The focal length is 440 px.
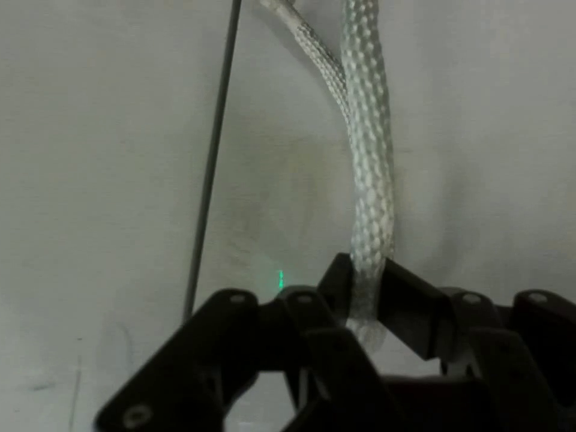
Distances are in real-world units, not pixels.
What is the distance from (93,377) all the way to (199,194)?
0.12 metres

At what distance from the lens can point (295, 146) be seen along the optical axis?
28.8 centimetres

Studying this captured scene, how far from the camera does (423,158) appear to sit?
0.27 m

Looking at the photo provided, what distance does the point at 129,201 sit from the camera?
286 mm

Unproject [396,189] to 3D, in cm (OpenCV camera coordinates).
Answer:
(6.6, -1.6, 26.8)

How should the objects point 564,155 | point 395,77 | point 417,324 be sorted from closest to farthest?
point 417,324
point 564,155
point 395,77

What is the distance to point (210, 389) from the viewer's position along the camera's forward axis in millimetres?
94

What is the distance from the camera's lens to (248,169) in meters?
0.28

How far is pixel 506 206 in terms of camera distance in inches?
10.05

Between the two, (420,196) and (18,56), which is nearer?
(420,196)

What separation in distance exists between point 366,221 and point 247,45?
0.23 meters

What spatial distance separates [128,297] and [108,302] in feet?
0.04

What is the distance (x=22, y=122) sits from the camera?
1.067 ft

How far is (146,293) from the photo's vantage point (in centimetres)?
26.2

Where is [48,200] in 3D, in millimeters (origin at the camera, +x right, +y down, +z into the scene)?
(-162, -10, 294)

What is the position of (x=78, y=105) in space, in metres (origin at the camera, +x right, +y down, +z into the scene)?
(-0.156, -0.083, 0.326)

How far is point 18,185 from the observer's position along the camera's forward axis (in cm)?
30.2

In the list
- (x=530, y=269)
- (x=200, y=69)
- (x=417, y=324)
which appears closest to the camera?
(x=417, y=324)

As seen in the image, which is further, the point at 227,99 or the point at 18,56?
the point at 18,56

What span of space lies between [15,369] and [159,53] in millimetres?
240

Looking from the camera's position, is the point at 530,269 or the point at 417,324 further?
the point at 530,269

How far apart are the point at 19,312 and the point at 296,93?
0.741 ft

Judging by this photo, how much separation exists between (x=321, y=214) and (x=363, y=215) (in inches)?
4.50
